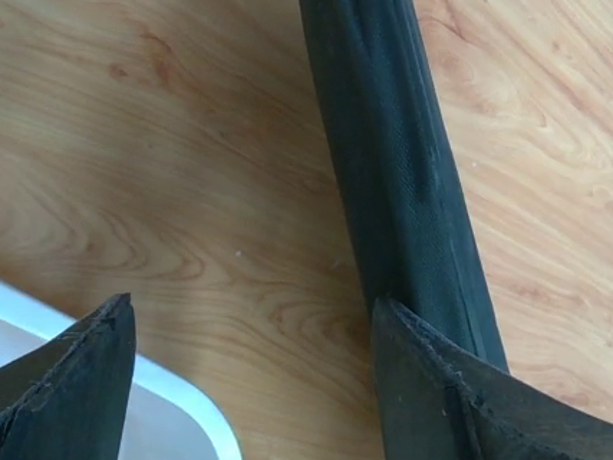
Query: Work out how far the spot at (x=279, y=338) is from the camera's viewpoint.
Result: around 32.5 cm
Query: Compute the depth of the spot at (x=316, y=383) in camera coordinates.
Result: around 34.7 cm
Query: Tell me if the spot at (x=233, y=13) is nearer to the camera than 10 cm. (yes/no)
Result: no
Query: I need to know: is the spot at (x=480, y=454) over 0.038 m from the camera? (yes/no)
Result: yes
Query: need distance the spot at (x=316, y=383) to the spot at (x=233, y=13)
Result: around 19.9 cm
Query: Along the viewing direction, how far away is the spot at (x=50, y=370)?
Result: around 9.3 cm
